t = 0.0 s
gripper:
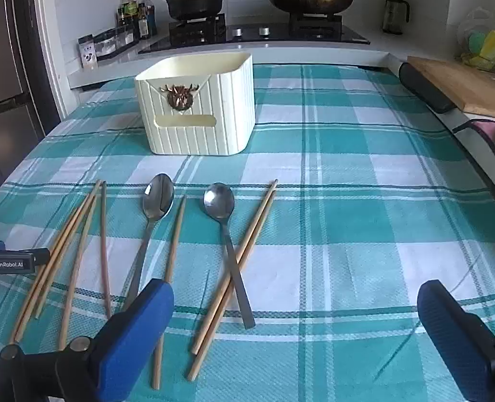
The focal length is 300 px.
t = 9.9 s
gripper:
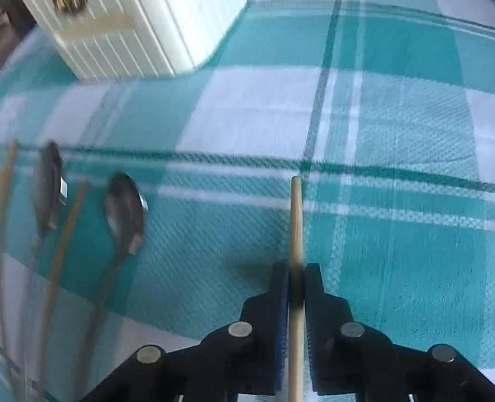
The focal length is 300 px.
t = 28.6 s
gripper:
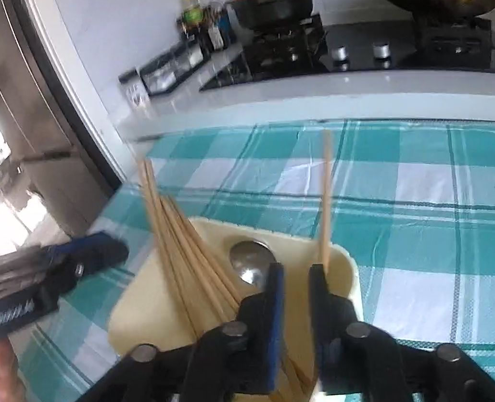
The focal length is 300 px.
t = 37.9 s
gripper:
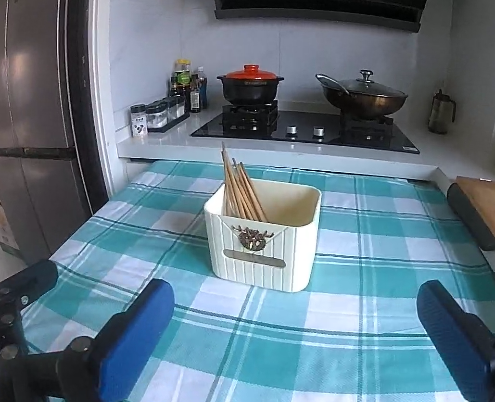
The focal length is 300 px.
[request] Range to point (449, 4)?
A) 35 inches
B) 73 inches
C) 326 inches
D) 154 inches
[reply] A
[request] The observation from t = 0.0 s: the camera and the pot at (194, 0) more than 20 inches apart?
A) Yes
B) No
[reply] A
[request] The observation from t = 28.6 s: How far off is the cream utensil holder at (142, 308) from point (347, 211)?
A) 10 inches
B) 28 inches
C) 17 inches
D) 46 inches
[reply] A
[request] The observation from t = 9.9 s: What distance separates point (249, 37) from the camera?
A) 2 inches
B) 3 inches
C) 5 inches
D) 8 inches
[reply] D
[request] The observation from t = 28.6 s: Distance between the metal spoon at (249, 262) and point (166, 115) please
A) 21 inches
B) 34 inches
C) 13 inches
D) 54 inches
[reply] A
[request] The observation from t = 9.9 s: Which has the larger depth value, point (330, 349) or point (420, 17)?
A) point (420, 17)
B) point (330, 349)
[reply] A
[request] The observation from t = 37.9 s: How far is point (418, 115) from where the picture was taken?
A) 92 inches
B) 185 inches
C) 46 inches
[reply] C
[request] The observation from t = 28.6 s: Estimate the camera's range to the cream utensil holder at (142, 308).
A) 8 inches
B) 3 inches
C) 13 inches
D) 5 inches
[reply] A
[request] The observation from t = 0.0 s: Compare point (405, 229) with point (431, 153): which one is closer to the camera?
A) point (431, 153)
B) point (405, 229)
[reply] B
